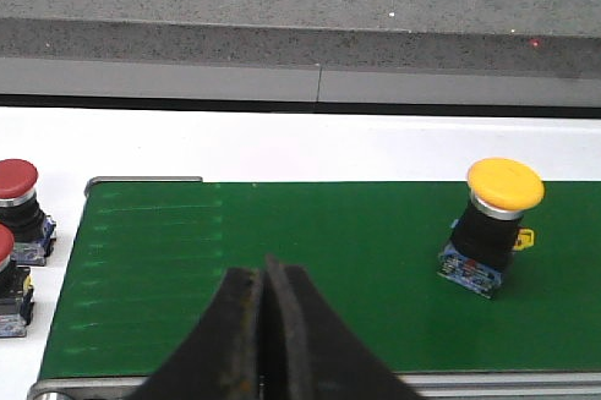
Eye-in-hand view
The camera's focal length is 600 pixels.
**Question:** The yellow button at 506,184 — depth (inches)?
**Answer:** Approximately 12.9 inches.

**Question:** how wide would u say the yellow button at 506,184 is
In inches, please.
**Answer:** Approximately 1.5 inches.

